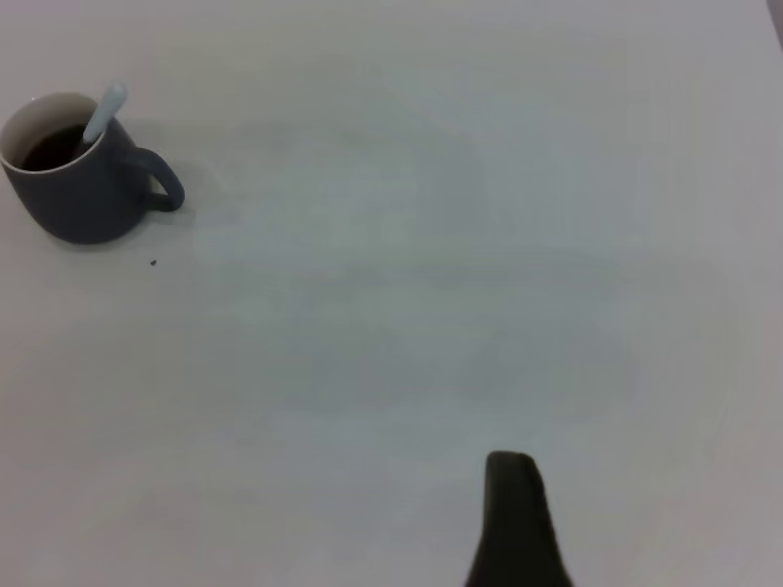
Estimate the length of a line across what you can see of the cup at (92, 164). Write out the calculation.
Real size ≈ 9.6 cm
Edge pixels: (36, 221), (124, 132)
Size in the image = √((124 − 36)² + (221 − 132)²) = 125 px
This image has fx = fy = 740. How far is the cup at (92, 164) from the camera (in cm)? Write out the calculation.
Distance = focal length × real size ÷ size in the image = 740 × 9.6 ÷ 125 = 56.8 cm
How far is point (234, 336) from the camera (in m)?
0.547
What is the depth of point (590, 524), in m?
0.470
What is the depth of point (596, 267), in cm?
56.4
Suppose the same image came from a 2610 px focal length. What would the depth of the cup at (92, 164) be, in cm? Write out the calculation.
Distance = focal length × real size ÷ size in the image = 2610 × 9.6 ÷ 125 = 200.4 cm
